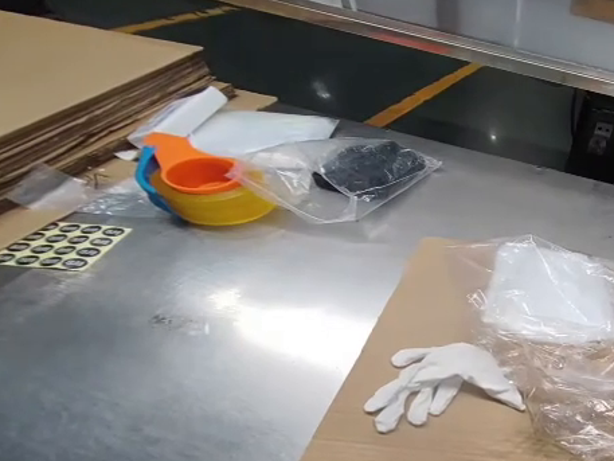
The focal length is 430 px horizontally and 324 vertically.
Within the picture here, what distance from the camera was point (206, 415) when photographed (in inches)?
17.08

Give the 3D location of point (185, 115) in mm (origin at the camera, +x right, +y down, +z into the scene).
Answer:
(-131, -188, 804)

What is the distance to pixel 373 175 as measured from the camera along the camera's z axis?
2.076 ft

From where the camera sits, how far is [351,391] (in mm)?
410

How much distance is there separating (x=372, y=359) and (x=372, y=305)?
0.290 ft

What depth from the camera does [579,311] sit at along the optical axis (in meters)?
0.400

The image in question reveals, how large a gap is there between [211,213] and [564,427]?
52.3 cm

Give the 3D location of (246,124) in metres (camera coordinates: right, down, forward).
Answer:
(-0.066, -0.191, 0.820)

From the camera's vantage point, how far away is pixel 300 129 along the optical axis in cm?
78.7

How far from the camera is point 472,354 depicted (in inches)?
15.23

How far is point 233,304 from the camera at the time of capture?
0.544 meters

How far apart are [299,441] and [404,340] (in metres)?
0.148

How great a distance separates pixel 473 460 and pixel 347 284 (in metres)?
0.293

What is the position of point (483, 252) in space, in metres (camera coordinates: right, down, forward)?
(0.185, 0.021, 0.512)

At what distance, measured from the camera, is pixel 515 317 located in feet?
1.382

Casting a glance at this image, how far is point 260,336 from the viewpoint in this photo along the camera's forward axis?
0.497 metres

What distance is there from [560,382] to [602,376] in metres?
0.048
